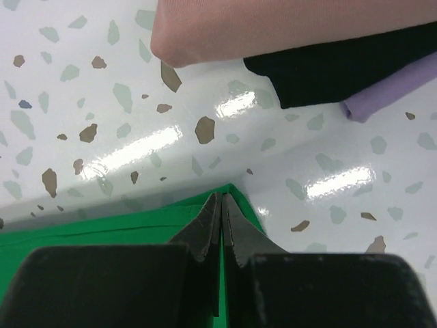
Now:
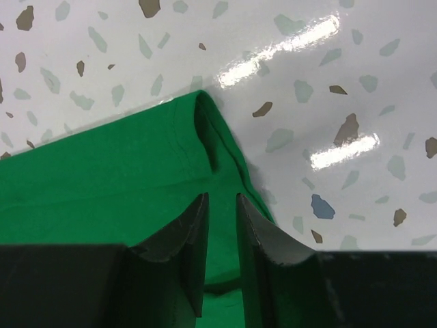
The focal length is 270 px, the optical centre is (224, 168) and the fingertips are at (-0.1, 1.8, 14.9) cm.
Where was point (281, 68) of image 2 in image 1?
[319, 196]
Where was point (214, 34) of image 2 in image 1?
[261, 163]
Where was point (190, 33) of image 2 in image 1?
[240, 160]
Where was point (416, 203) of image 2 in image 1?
out of view
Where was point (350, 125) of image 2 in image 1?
[378, 245]
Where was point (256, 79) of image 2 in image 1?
[296, 201]
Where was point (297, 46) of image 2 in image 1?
[334, 180]
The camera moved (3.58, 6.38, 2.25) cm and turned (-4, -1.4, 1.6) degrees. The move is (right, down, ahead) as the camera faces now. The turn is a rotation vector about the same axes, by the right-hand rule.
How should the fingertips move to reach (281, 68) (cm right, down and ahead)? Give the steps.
Same point in image 1: (319, 196)
Lens distortion: small
Corrected for the turn = (319, 196) rotated by (4, 1.4, -1.6) degrees = (327, 174)
Parallax in y = 174 − 68 = 106 px
Pixels from centre = 174 − 168 = 6 px
Depth = (focal length × move down − pixels from centre × move ahead) ÷ parallax = (270 × 6.38 − 6 × 2.25) ÷ 106 = (1722.6 − 13.5) ÷ 106 = 1709.1 ÷ 106 = 16.1 cm
Right of the camera = (x − centre x) × depth ÷ focal length = (281 − 224) × 16.1 ÷ 270 = 3.4 cm
Down from the camera = (y − centre y) × depth ÷ focal length = (68 − 168) × 16.1 ÷ 270 = -6.0 cm
Offset = (right, down, depth) − fingertips = (3.4, -6.0, 16.1) − (-0.1, 1.8, 14.9) = (3.5, -7.8, 1.2) cm
Between the fingers? no
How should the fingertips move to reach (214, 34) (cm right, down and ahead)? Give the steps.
Same point in image 1: (261, 163)
Lens distortion: small
Corrected for the turn = (261, 163) rotated by (4, 1.4, -1.6) degrees = (267, 143)
Parallax in y = 143 − 34 = 109 px
Pixels from centre = 143 − 168 = -25 px
Depth = (focal length × move down − pixels from centre × move ahead) ÷ parallax = (270 × 6.38 − (-25) × 2.25) ÷ 109 = (1722.6 − (-56.25)) ÷ 109 = 1778.85 ÷ 109 = 16.3 cm
Right of the camera = (x − centre x) × depth ÷ focal length = (214 − 224) × 16.3 ÷ 270 = -0.6 cm
Down from the camera = (y − centre y) × depth ÷ focal length = (34 − 168) × 16.3 ÷ 270 = -8.1 cm
Offset = (right, down, depth) − fingertips = (-0.6, -8.1, 16.3) − (-0.1, 1.8, 14.9) = (-0.5, -9.9, 1.4) cm
Between the fingers? no
